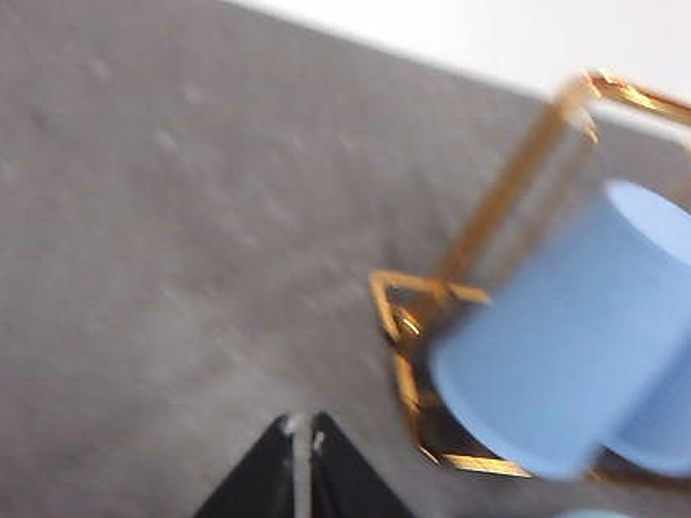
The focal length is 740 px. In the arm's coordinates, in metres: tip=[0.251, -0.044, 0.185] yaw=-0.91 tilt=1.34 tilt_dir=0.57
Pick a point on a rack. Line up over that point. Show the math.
Rack: at (506, 196)
Spot straight below the gripper: below the picture
Offset right in the picture ~ 0.112 m
Offset up in the picture ~ 0.211 m
Picture right, in the arm's axes = (cos(yaw), sin(yaw)) = (cos(-0.91), sin(-0.91)) = (0.614, -0.790)
Picture up, in the arm's axes = (-sin(yaw), cos(yaw)) = (0.790, 0.614)
Move = offset right * picture right + offset up * picture up = 0.112 * (0.614, -0.790) + 0.211 * (0.790, 0.614) = (0.235, 0.041) m
New position = tip + move = (0.251, -0.044) + (0.235, 0.041) = (0.486, -0.003) m
Distance to move = sqrt(0.235**2 + 0.041**2) = 0.239 m
Lined up to begin with (within 0.02 m)? 0.239 >= 0.02, so no
